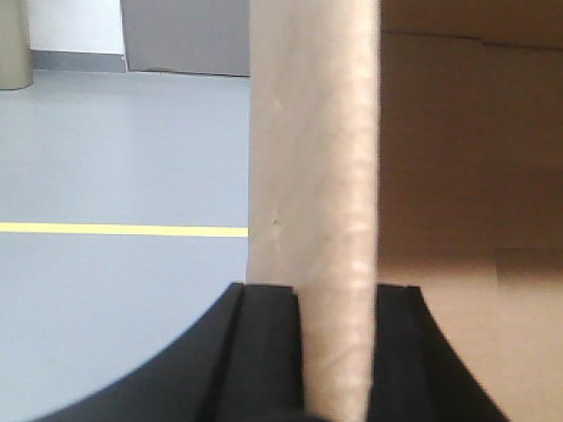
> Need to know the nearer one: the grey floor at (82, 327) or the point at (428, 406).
the point at (428, 406)
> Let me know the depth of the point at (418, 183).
13.5 inches
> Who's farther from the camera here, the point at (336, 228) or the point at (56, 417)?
the point at (336, 228)
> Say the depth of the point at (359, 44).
4.2 inches
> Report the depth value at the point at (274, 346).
3.7 inches
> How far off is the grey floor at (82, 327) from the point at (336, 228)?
62.2 inches
